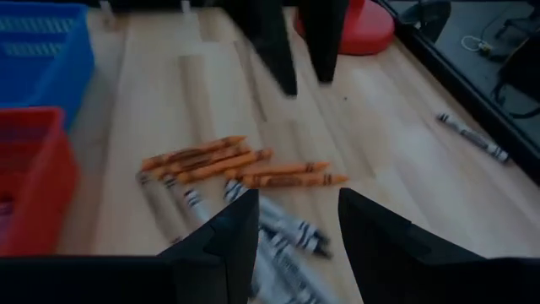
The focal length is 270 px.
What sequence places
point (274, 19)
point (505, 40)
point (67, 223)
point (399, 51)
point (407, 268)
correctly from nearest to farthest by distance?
point (407, 268), point (274, 19), point (67, 223), point (399, 51), point (505, 40)

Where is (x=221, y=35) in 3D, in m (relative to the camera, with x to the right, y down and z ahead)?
(-0.071, -0.158, 0.369)

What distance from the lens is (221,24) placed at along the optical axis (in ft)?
1.276

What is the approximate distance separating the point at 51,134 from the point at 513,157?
0.399m

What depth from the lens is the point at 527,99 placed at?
1.675 metres

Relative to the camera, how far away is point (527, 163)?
0.874 feet

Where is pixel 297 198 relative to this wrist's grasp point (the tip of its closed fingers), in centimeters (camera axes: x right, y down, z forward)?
(0.9, 1.8, 11.7)

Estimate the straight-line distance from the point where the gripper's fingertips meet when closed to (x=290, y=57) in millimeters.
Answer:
96

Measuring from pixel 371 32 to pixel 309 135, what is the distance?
200 mm

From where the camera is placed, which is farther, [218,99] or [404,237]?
[218,99]

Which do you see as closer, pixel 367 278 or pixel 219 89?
pixel 367 278

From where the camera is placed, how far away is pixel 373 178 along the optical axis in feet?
0.808

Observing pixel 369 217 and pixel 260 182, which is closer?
pixel 369 217

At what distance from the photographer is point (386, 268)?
7.0cm

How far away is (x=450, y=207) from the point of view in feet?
0.772

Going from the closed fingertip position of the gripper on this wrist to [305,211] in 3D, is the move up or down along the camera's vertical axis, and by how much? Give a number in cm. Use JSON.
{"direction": "down", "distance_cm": 2.8}

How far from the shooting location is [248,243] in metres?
0.082

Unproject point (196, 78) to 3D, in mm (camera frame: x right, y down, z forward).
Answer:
(-87, -84, 308)

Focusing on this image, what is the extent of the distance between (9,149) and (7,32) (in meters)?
0.162

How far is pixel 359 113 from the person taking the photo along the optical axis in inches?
11.78

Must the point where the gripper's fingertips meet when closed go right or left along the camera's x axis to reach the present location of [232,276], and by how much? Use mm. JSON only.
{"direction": "left", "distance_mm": 21}

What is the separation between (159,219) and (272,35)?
0.490ft

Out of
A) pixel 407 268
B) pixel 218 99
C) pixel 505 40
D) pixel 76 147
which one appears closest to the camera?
pixel 407 268

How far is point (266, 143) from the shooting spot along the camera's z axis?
259mm

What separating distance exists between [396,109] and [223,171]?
20.9cm

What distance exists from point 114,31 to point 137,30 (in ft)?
0.094

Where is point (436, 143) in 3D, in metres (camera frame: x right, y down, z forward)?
(0.168, -0.010, 0.282)
